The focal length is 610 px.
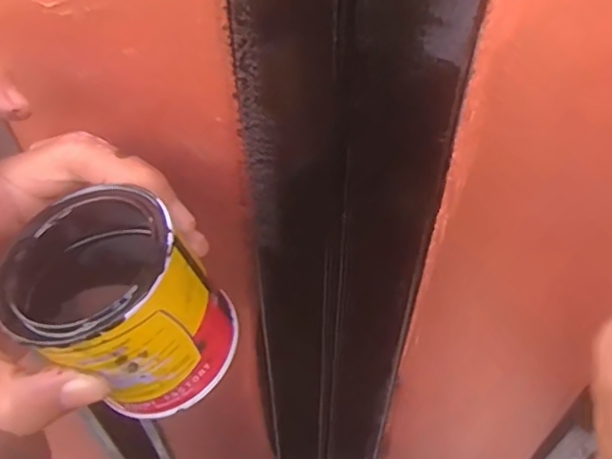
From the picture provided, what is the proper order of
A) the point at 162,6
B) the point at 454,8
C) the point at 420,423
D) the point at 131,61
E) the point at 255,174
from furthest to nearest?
the point at 420,423, the point at 255,174, the point at 131,61, the point at 162,6, the point at 454,8

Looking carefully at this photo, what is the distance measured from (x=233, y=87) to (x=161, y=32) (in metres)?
0.028

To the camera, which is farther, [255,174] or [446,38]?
[255,174]

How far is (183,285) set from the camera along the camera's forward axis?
18.6 centimetres

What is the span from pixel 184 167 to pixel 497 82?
12.5cm

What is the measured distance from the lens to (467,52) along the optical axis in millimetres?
171

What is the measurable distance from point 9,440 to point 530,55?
321 mm

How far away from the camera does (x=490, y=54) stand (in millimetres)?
170

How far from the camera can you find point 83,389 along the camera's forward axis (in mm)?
183

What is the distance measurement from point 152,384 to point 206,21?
11.6 cm

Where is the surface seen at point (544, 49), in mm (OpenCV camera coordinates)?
(65, -49, 165)

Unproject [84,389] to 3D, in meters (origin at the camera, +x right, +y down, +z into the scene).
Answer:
(-0.066, 0.048, 0.183)

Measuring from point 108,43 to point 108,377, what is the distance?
0.108 m

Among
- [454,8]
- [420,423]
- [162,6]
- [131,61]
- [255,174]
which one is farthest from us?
[420,423]

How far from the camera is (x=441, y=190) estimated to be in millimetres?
214

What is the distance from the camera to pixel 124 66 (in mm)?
209

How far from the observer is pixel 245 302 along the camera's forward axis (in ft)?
1.012

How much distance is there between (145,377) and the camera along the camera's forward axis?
19.3 cm

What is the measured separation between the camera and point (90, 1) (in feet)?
0.630

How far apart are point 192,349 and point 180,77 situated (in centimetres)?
9.1

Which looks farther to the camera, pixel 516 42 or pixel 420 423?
pixel 420 423

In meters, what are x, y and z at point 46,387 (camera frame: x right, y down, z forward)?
(-0.076, 0.046, 0.180)

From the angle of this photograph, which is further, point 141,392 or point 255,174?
point 255,174
